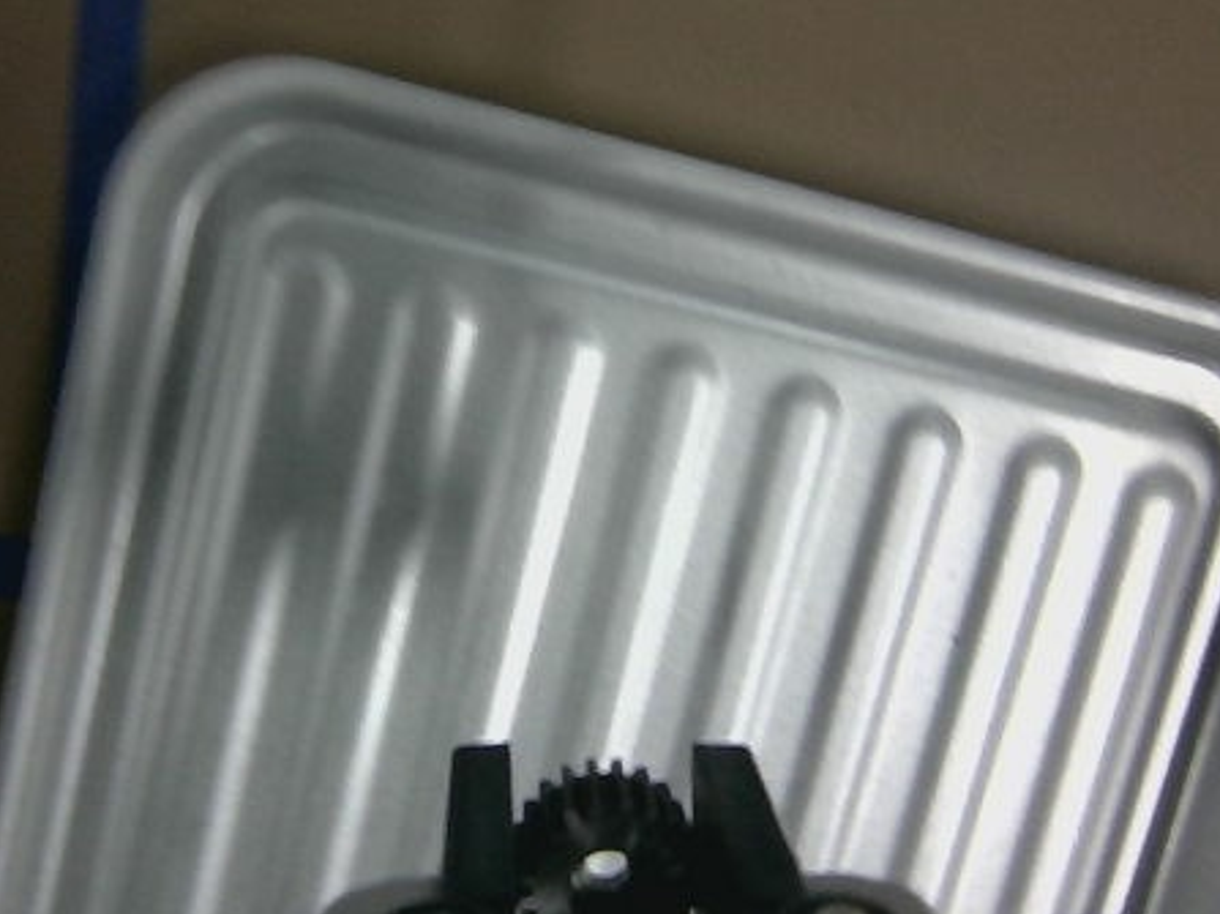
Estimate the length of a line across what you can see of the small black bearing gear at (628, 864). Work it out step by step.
Actual size: about 1.8 cm
Endpoints: (519, 864), (689, 864)
Size in the image = 689 - 519 = 170 px
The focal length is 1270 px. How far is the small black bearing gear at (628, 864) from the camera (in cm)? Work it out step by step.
Depth = focal length * actual size / size in the image = 1270 * 1.8 / 170 = 13.4 cm
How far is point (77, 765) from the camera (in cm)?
20.0
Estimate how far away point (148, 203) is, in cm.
18.4
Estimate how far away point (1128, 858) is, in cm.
21.2
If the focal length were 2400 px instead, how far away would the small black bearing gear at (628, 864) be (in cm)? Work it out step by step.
Depth = focal length * actual size / size in the image = 2400 * 1.8 / 170 = 25.4 cm
